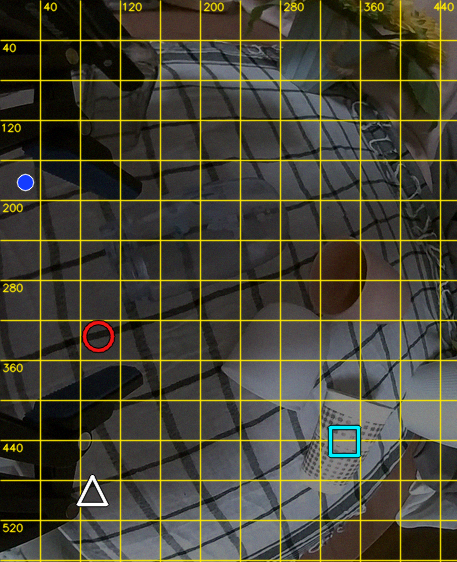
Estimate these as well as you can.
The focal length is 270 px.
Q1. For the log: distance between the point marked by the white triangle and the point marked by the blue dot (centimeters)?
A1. about 26.4 cm

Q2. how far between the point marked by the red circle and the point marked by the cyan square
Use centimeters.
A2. about 21.4 cm

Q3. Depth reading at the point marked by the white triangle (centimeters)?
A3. about 14.2 cm

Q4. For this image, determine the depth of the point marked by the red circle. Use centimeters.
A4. about 17.4 cm

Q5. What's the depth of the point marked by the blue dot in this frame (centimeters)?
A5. about 16.9 cm

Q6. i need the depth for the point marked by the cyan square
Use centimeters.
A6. about 17.9 cm

